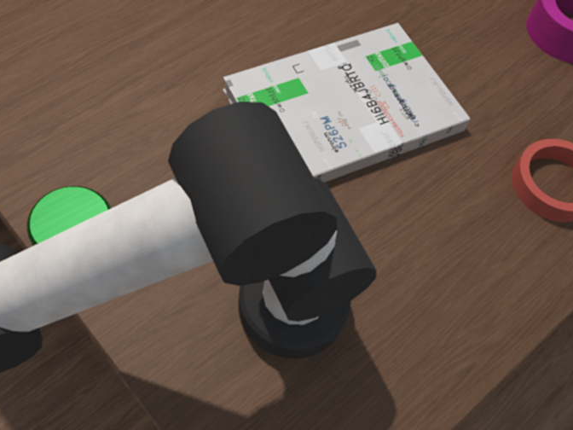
Depth estimate for the book near (354, 101), please. (Unit: mm)
Answer: I'd say 792 mm.
What distance separates the book near (354, 101) from the point at (222, 113) (mm)?
Answer: I get 393 mm.
Is the point at (563, 45) in excess of 540 mm from the lens? True or false?
Answer: true
If I'm looking through this camera, how far away is the point at (438, 156) (mm)?
Answer: Its depth is about 791 mm.
Camera-to-point at (222, 113) range (mm)?
Answer: About 424 mm from the camera.
Is the point at (564, 146) further back in the scene than the point at (379, 4)? True or false?
Answer: false
Could you check if the point at (303, 77) is closer to the camera than 460 mm? True or false?
Answer: false
